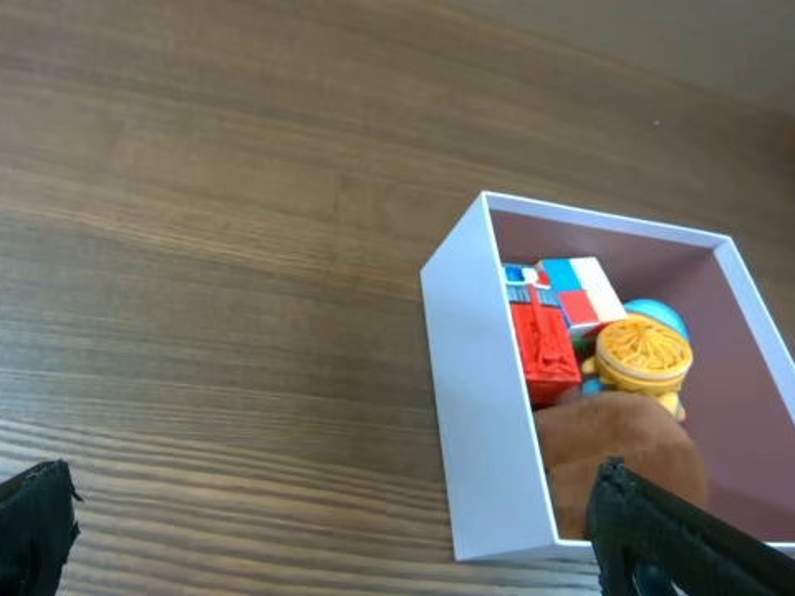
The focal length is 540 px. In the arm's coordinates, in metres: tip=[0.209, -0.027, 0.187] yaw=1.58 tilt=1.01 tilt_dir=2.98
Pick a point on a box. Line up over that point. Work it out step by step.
Box: pixel (780, 485)
Spot straight below the gripper: (221, 568)
Offset right in the picture ≈ 0.308 m
Offset up in the picture ≈ 0.046 m
Picture right, in the arm's axes = (cos(yaw), sin(yaw)) = (cos(1.58), sin(1.58)) = (-0.009, 1.000)
Picture up, in the arm's axes = (-sin(yaw), cos(yaw)) = (-1.000, -0.009)
Move = offset right · picture right + offset up · picture up = 0.308 · (-0.009, 1.000) + 0.046 · (-1.000, -0.009) = (-0.049, 0.308) m
Goal = tip + move = (0.209, -0.027) + (-0.049, 0.308) = (0.160, 0.281) m
Length of the move = √((-0.049)² + 0.308²) = 0.312 m
Lined up before moving (within 0.02 m)? 0.312 ≥ 0.02, so no
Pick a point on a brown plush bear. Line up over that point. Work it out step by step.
Brown plush bear: pixel (615, 422)
Spot straight below the gripper: (221, 568)
Offset right in the picture ≈ 0.191 m
Offset up in the picture ≈ 0.069 m
Picture right, in the arm's axes = (cos(yaw), sin(yaw)) = (cos(1.58), sin(1.58)) = (-0.009, 1.000)
Picture up, in the arm's axes = (-sin(yaw), cos(yaw)) = (-1.000, -0.009)
Move = offset right · picture right + offset up · picture up = 0.191 · (-0.009, 1.000) + 0.069 · (-1.000, -0.009) = (-0.071, 0.190) m
Goal = tip + move = (0.209, -0.027) + (-0.071, 0.190) = (0.138, 0.163) m
Length of the move = √((-0.071)² + 0.190²) = 0.203 m
Lined up before moving (within 0.02 m)? 0.203 ≥ 0.02, so no
